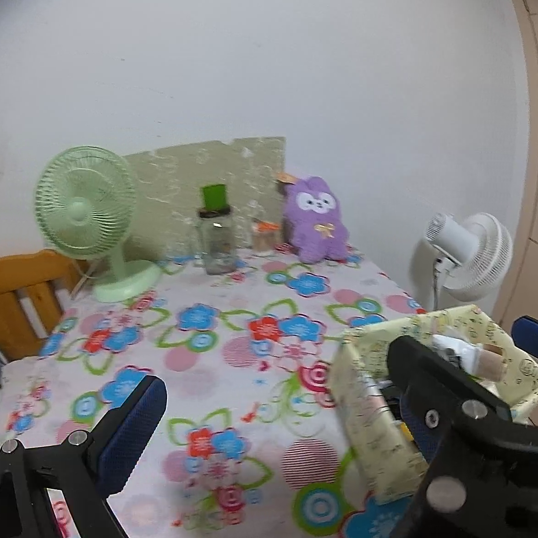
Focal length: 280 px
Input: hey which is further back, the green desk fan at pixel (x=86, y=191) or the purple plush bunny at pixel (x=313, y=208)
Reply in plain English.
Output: Checking the green desk fan at pixel (x=86, y=191) against the purple plush bunny at pixel (x=313, y=208), the farther from the camera turns out to be the purple plush bunny.
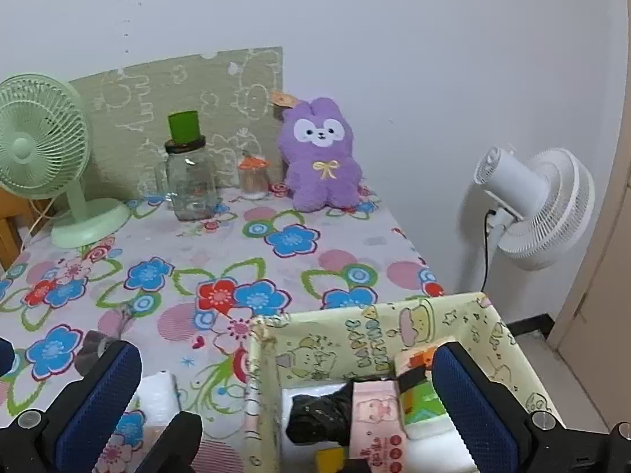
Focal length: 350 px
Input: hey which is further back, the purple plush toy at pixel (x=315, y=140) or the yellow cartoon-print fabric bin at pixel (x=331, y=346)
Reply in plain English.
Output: Checking the purple plush toy at pixel (x=315, y=140) against the yellow cartoon-print fabric bin at pixel (x=331, y=346), the farther from the camera turns out to be the purple plush toy.
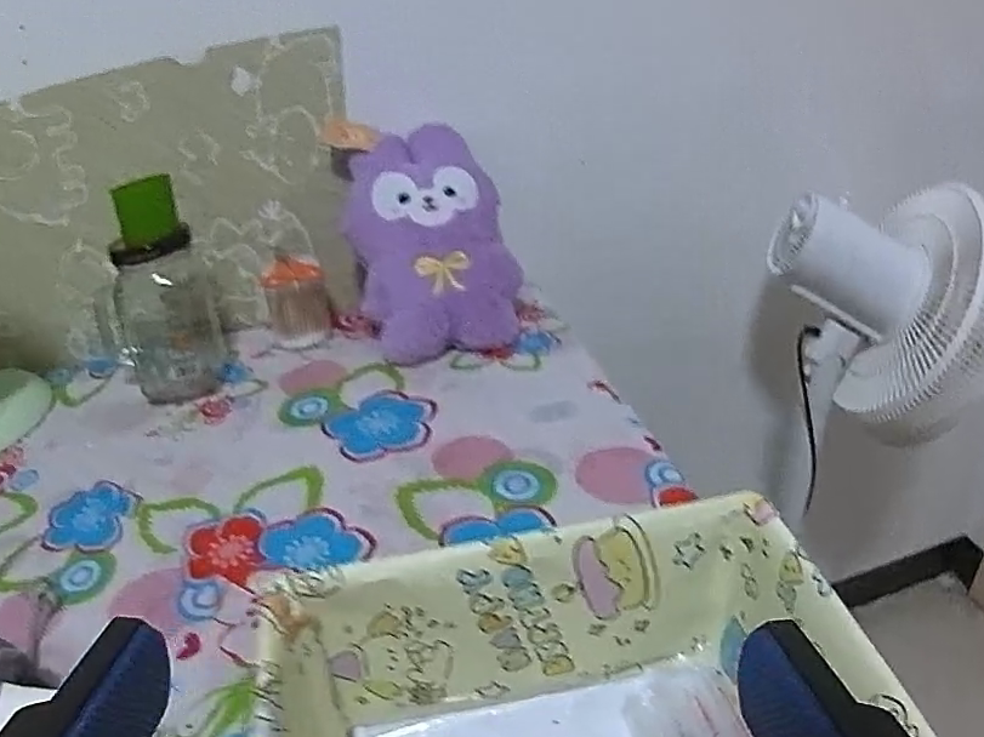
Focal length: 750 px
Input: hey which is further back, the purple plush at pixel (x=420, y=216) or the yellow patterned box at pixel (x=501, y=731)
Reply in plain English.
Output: Checking the purple plush at pixel (x=420, y=216) against the yellow patterned box at pixel (x=501, y=731), the farther from the camera turns out to be the purple plush.
